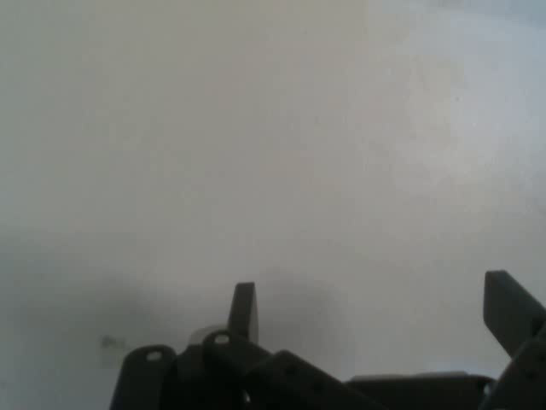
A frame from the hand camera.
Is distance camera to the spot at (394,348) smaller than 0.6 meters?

yes

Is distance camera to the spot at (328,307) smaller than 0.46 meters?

yes

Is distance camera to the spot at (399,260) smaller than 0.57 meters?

yes

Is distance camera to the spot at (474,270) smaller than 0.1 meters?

no

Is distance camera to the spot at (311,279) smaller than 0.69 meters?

yes

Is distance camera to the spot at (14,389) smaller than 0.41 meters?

yes

